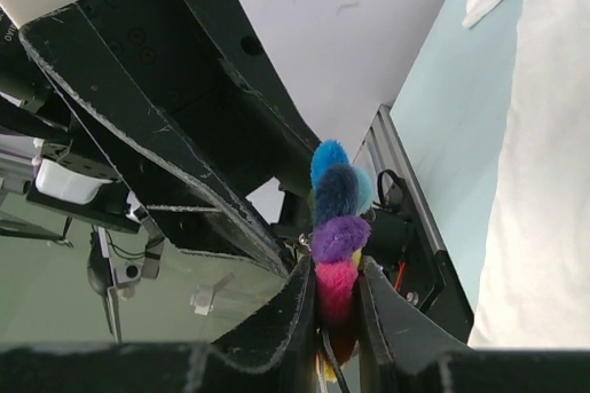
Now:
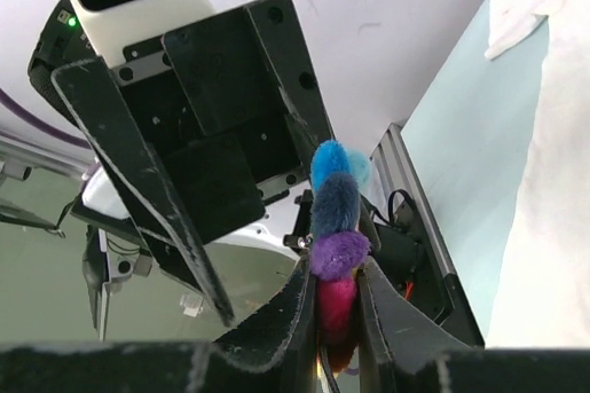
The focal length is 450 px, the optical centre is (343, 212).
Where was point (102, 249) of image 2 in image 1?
[104, 254]
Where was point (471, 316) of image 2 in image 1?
[461, 291]
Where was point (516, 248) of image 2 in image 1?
[499, 216]
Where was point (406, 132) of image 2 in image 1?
[394, 112]
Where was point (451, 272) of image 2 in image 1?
[441, 248]
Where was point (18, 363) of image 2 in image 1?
on the gripper
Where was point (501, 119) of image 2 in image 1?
[480, 88]
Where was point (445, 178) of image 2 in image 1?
[431, 153]
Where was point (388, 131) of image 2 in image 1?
[379, 112]
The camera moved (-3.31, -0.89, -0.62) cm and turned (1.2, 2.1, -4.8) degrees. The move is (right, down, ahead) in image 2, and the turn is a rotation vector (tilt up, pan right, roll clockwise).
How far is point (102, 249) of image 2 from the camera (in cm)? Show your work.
Match in image 1: (104, 254)
Lens distortion: small
Without the rotation = (104, 254) rotated by (-1.2, -2.1, 4.8) degrees = (79, 243)
Parallax in x = 79 - 102 = -23 px
Pixels from centre = 79 - 343 = -264 px
Depth = (focal length * move right - pixels from centre * move ahead) / parallax = (450 * (-3.31) - (-264) * (-0.62)) / (-23) = (-1489.5 - 163.68) / (-23) = -1653.18 / (-23) = 71.9 cm
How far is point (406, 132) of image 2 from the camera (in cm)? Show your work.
Match in image 1: (394, 112)
Lens distortion: small
Without the rotation = (394, 112) rotated by (-1.2, -2.1, 4.8) degrees = (385, 126)
Parallax in x = 385 - 406 = -21 px
Pixels from centre = 385 - 343 = 42 px
Depth = (focal length * move right - pixels from centre * move ahead) / parallax = (450 * (-3.31) - 42 * (-0.62)) / (-21) = (-1489.5 - (-26.04)) / (-21) = -1463.46 / (-21) = 69.7 cm
